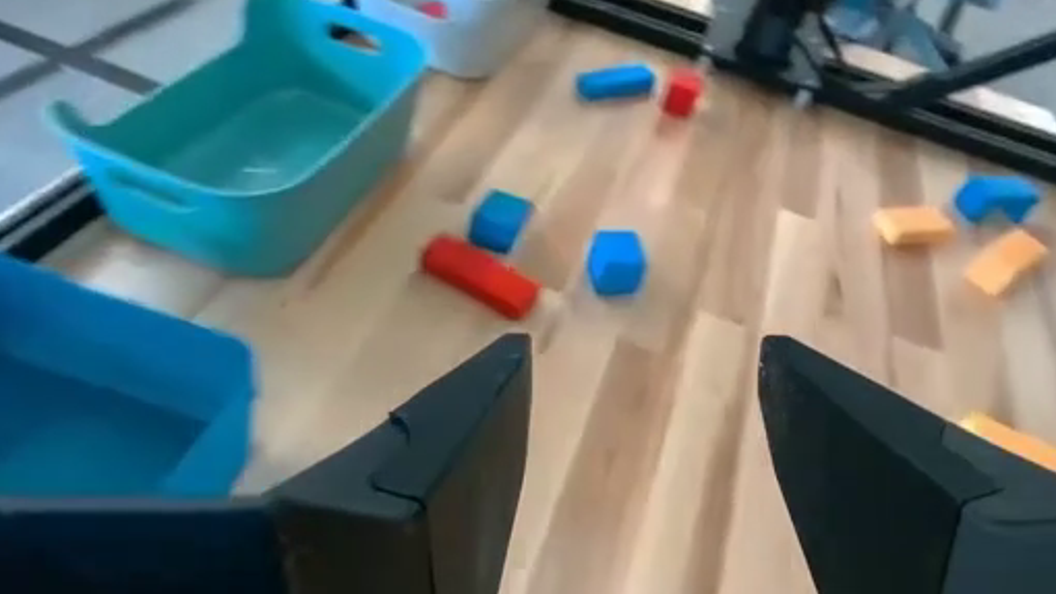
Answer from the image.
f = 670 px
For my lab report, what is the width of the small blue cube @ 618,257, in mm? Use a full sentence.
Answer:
The width of the small blue cube @ 618,257 is 38 millimetres.
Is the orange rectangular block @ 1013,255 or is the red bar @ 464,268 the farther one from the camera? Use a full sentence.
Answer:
Measured from the camera, the farther of the orange rectangular block @ 1013,255 and the red bar @ 464,268 is the orange rectangular block.
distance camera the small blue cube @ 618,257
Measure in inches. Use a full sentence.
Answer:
The small blue cube @ 618,257 sits 16.8 inches from the camera.
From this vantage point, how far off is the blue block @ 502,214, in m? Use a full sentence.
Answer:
The blue block @ 502,214 appears at a camera distance of 0.447 metres.
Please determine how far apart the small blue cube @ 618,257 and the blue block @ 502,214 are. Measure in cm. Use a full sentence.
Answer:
The small blue cube @ 618,257 and the blue block @ 502,214 sit about 8.4 centimetres from each other.
